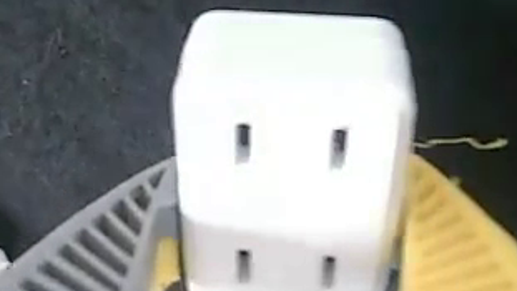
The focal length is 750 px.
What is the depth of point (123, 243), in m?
0.10
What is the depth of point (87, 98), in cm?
14.8
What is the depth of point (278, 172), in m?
0.10
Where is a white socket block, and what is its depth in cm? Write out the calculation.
Position in the image: (295, 105)
Endpoints: (178, 175), (403, 185)
Size in the image = √((403 − 178)² + (185 − 175)²) = 225 px
Actual size ≈ 3.1 cm
Depth = focal length × actual size / size in the image = 750 × 3.1 / 225 = 10.3 cm
